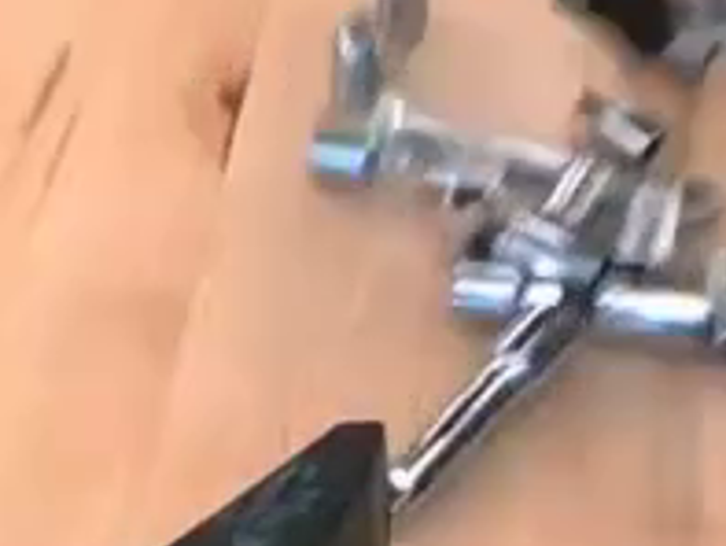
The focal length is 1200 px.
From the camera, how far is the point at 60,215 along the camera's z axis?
1.016ft

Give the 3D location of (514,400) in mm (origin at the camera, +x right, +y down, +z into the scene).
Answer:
(36, 30, 277)

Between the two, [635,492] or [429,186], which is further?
[429,186]

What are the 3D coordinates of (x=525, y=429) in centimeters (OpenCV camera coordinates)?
(3.8, 3.6, 27.6)

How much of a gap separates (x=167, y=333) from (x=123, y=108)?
0.077 meters

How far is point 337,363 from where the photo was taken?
0.936 ft

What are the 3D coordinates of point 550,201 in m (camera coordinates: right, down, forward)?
(0.050, -0.019, 0.311)

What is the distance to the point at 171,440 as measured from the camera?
0.890 ft

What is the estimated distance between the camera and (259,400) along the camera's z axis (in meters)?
0.278

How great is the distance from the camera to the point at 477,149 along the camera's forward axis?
0.328m

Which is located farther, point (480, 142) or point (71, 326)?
point (480, 142)

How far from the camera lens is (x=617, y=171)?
1.052 ft

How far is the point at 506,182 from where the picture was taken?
31.7 cm

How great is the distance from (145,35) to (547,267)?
14.2 cm

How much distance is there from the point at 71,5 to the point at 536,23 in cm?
13.8

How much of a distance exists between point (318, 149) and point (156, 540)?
0.115 meters

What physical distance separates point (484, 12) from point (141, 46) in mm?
103

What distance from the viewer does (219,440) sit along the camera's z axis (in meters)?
0.272

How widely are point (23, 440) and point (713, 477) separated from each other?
155mm

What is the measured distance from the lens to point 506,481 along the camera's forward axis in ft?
0.877
